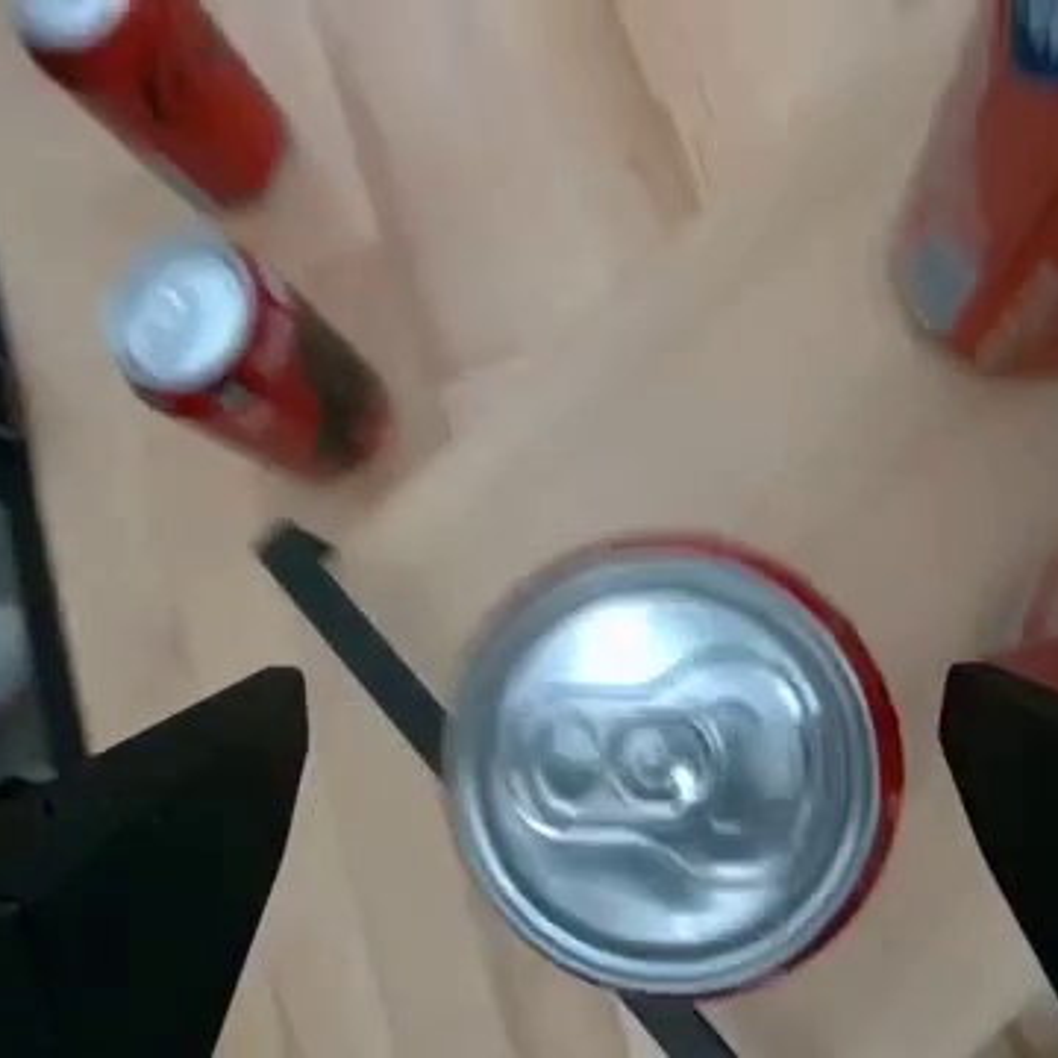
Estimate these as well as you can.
the red cola can at pixel column 236, row 357 real width	56 mm
depth of the red canned beverage at pixel column 145, row 60	356 mm
distance between the red cola can at pixel column 236, row 357 and the red canned beverage at pixel column 145, row 60	139 mm
